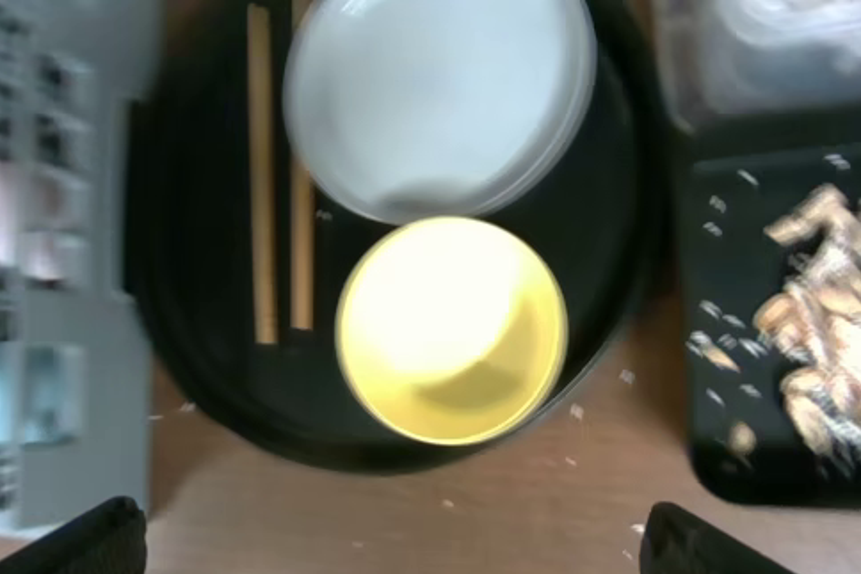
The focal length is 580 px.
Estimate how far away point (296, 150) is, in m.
0.40
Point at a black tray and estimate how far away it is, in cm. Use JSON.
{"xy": [586, 219], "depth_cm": 33.2}
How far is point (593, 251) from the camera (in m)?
0.33
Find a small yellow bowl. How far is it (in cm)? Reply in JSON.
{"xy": [452, 322], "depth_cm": 35.1}
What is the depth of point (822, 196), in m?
0.29
